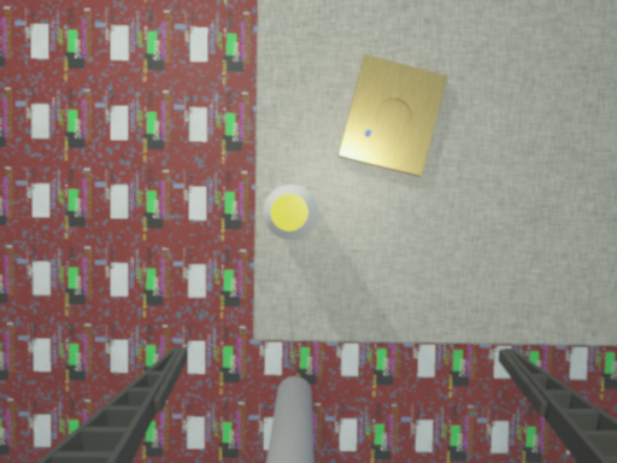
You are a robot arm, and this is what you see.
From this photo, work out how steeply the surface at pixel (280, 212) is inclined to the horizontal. 0 degrees
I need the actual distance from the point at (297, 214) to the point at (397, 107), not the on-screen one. 0.208 m
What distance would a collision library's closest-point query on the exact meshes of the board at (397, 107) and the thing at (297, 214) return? 0.056 m
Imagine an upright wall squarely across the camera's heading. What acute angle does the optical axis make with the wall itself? 2 degrees
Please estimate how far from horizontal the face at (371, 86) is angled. 0 degrees
